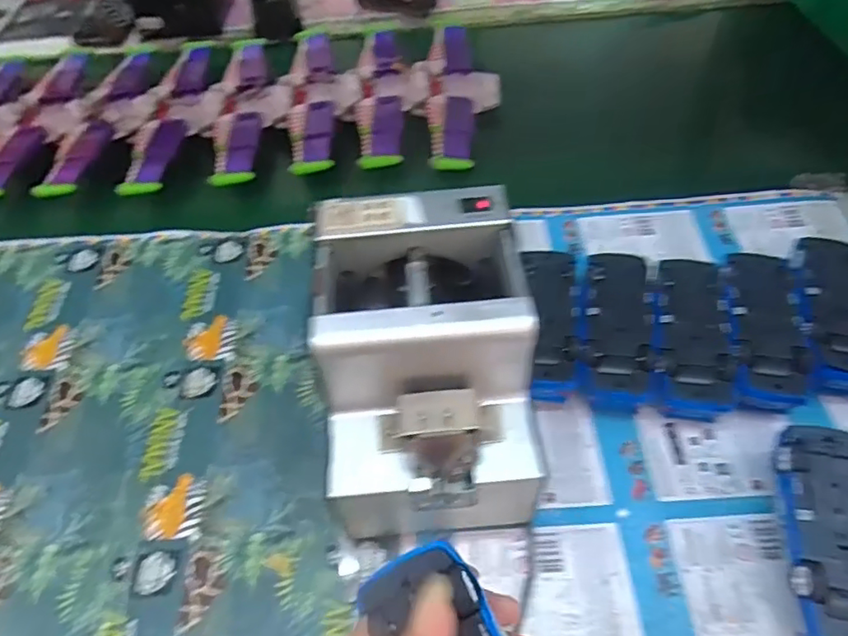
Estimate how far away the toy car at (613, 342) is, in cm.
45.1
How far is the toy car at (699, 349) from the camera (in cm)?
44.2
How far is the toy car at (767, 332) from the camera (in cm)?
44.3
